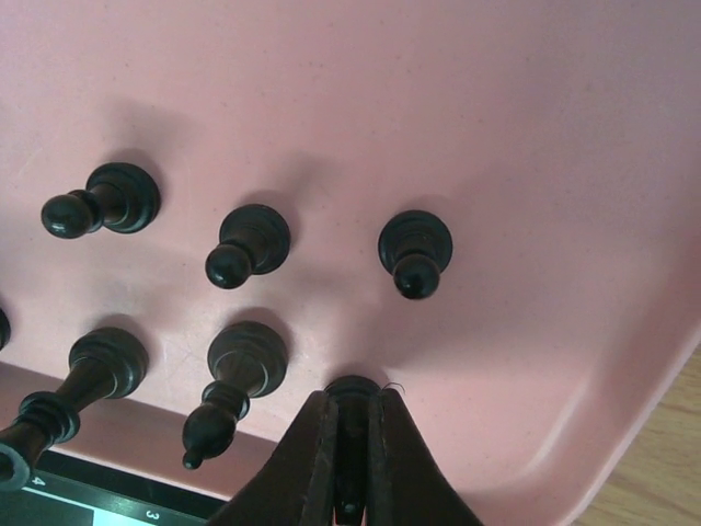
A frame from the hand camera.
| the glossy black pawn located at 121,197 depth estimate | 0.089 metres |
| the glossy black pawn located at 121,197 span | 0.023 metres |
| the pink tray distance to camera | 0.084 metres |
